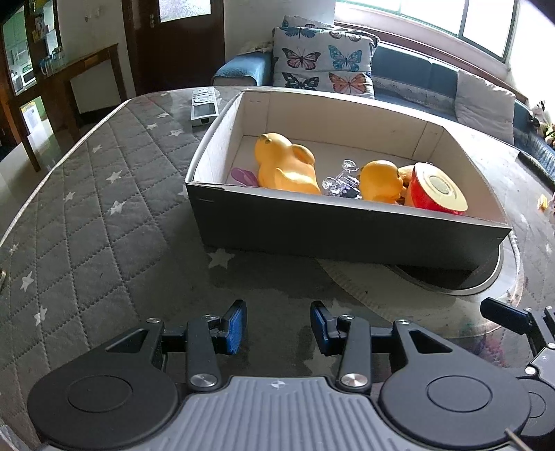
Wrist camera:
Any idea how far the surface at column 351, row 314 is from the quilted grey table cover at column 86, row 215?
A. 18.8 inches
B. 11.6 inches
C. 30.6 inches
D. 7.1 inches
B
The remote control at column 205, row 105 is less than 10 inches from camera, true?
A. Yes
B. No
B
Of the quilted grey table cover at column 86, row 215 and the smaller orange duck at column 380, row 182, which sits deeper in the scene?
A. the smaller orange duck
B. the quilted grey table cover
B
